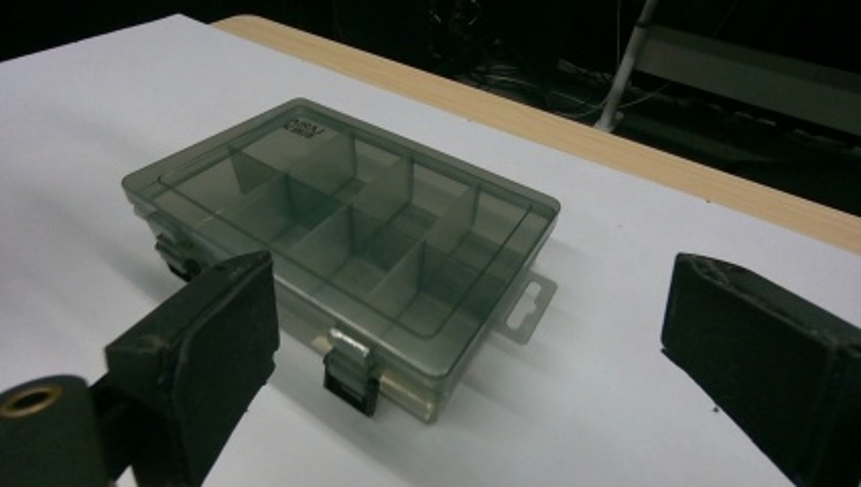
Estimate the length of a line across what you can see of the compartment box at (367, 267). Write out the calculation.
Real size ≈ 21.9 cm
Edge pixels: (136, 172), (528, 334)
Apparent size = √((528 - 136)² + (334 - 172)²) = 424 px
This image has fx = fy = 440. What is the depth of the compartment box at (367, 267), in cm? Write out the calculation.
Distance = focal length · real size / apparent size = 440 · 21.9 / 424 = 22.7 cm
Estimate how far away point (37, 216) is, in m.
0.276
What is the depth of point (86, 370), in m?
0.207
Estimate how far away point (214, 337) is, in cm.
6.5
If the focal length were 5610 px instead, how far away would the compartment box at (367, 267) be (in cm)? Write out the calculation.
Distance = focal length · real size / apparent size = 5610 · 21.9 / 424 = 289.8 cm
